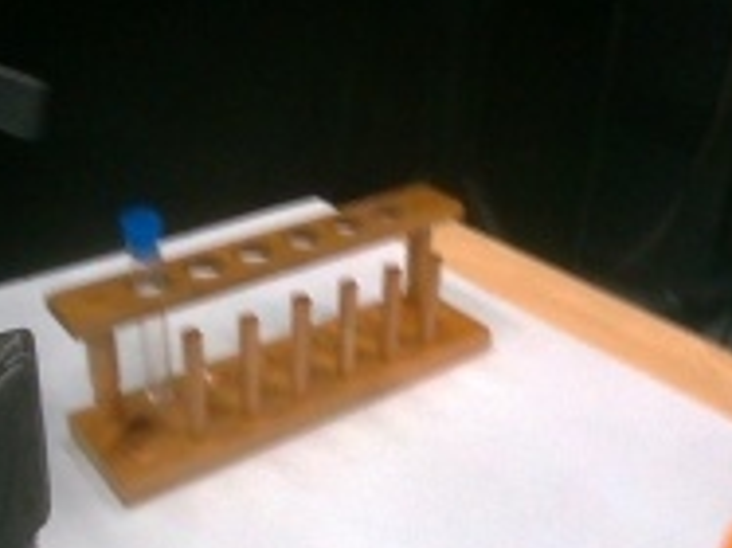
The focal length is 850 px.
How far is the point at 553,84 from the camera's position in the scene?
1565 millimetres

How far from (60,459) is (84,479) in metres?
0.020

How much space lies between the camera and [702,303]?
1.666 m

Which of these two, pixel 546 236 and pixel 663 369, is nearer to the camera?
pixel 663 369

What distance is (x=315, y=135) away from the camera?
1.582m

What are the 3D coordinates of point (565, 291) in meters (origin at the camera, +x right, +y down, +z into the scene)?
(0.148, 0.014, 0.635)

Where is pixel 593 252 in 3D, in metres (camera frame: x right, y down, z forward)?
(0.443, -0.041, 1.676)

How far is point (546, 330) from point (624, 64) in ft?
3.526

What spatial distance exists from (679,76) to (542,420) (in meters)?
1.156

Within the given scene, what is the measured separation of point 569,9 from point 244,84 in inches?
22.60

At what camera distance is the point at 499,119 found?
165.8 cm

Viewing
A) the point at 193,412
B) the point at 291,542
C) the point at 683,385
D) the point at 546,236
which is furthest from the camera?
the point at 546,236

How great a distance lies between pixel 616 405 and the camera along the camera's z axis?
0.476 meters

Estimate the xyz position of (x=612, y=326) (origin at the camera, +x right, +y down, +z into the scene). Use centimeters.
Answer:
(17.0, 3.7, 59.0)

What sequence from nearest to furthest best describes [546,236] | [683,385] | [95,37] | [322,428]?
[322,428]
[683,385]
[95,37]
[546,236]

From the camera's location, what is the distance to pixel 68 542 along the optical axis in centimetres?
36.9

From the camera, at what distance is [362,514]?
0.391 metres

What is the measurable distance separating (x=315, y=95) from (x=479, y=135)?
0.350m

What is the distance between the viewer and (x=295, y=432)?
0.440 m

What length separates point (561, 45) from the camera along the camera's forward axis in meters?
1.529

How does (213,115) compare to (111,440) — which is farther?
(213,115)

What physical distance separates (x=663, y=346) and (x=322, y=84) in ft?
3.556

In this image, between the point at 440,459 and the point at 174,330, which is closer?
the point at 440,459
